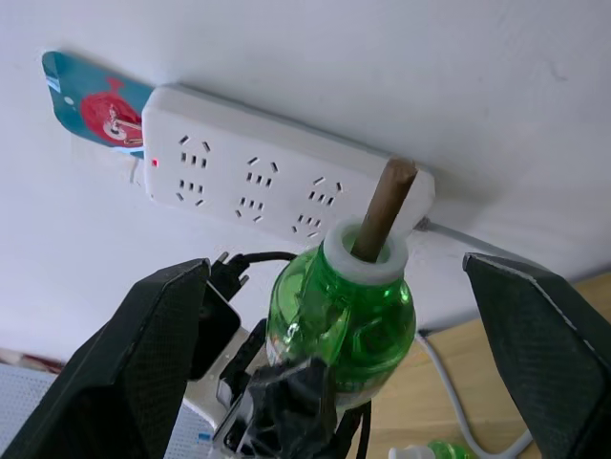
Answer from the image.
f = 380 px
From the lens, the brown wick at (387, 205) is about 80 mm away.
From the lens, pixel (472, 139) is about 226 mm away.
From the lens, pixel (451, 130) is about 224 mm away.
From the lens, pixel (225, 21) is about 185 mm away.
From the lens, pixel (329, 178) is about 233 mm away.
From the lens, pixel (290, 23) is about 181 mm away.
